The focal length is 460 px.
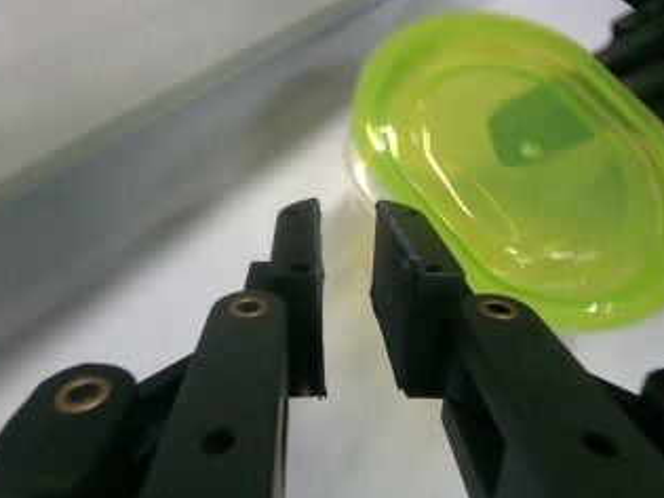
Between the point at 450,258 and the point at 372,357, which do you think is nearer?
the point at 450,258

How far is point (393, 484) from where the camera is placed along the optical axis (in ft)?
0.457

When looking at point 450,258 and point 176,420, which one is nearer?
point 176,420

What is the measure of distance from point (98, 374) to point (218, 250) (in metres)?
0.096

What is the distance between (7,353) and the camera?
0.119m

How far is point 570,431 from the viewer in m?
0.053

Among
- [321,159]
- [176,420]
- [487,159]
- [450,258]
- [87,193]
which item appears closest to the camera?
[176,420]

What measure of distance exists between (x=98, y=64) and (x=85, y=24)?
0.80 inches

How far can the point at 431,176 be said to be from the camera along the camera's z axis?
163 millimetres

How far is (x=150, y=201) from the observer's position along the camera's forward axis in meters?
0.155

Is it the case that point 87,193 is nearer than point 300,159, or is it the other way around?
point 87,193

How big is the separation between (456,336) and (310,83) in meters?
0.160

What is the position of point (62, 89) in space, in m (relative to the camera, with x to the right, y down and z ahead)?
(-0.088, -0.052, 0.146)

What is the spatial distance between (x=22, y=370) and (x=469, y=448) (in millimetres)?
115

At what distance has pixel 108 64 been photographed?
15.7 cm

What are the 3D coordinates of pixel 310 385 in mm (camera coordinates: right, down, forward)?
(-4, 25, 83)

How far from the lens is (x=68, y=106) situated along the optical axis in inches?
5.66

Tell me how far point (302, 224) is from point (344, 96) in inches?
5.04

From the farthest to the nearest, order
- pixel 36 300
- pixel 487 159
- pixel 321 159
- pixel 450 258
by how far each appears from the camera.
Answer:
pixel 321 159
pixel 487 159
pixel 36 300
pixel 450 258

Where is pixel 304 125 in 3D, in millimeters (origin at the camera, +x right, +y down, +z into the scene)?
(-12, -52, 195)

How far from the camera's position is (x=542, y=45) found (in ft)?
0.553

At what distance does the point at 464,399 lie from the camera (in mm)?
78

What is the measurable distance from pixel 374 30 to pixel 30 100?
171 millimetres
